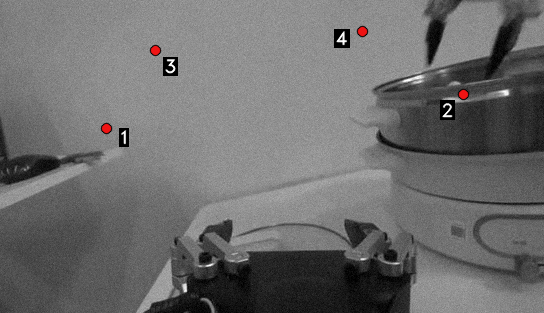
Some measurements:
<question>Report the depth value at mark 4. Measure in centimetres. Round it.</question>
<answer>64</answer>
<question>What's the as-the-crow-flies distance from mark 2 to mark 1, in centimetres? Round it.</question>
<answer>77</answer>
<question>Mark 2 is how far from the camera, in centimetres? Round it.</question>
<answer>27</answer>
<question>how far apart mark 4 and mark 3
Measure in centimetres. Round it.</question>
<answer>49</answer>
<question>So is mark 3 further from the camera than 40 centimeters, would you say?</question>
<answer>Yes</answer>
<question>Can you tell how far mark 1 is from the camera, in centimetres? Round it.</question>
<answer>72</answer>
